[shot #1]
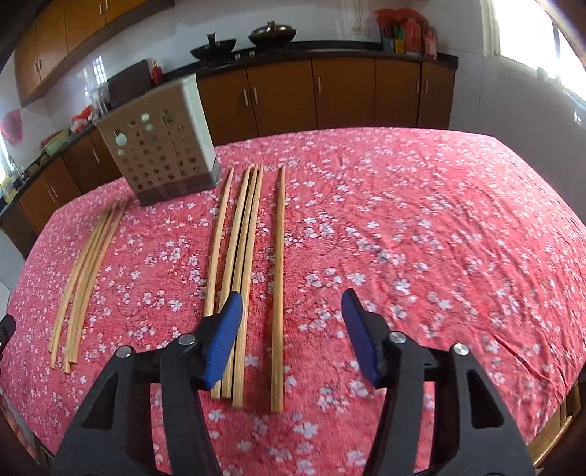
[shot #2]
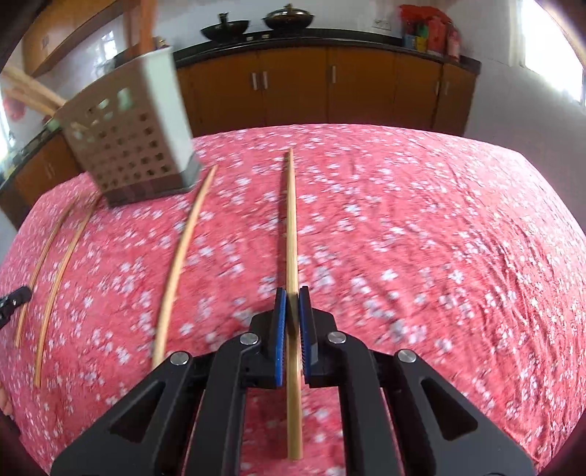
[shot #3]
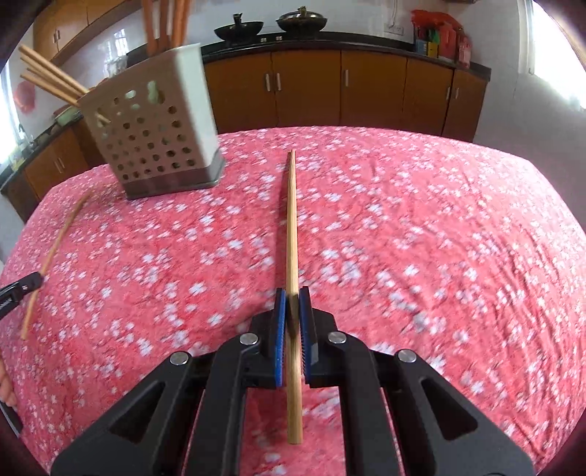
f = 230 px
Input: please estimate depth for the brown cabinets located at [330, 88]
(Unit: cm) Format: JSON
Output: {"value_cm": 107.8}
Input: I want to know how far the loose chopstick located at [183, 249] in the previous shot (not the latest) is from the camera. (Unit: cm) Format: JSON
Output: {"value_cm": 15.9}
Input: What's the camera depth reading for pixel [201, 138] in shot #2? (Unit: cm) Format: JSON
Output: {"value_cm": 29.3}
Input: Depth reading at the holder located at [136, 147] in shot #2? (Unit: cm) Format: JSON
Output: {"value_cm": 16.1}
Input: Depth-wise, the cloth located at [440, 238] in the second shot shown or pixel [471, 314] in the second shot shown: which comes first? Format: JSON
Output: {"value": "pixel [471, 314] in the second shot shown"}
